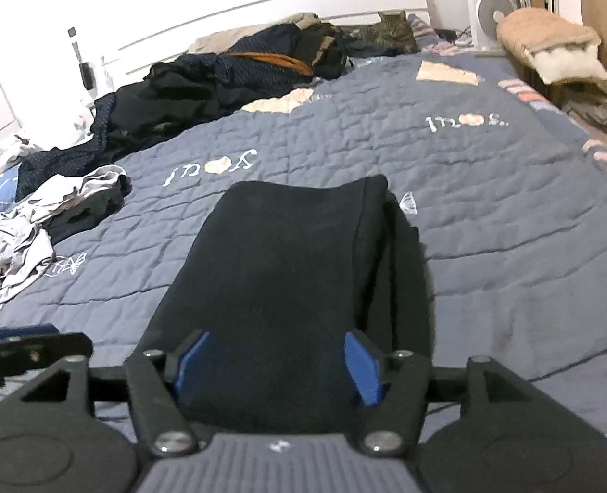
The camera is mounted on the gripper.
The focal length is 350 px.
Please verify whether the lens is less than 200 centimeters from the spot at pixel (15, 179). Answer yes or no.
yes
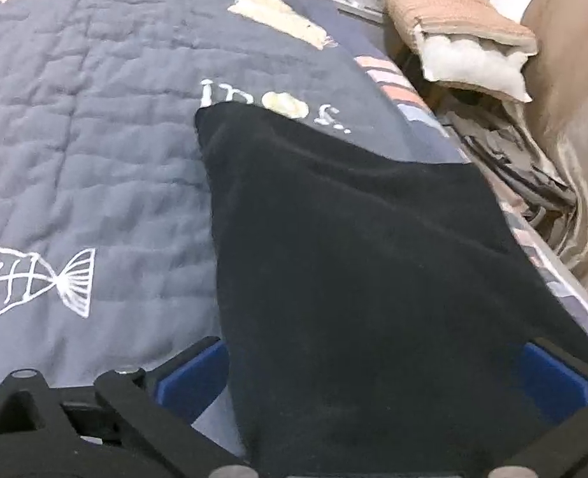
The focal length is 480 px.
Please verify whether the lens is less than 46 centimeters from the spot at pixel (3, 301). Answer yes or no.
yes
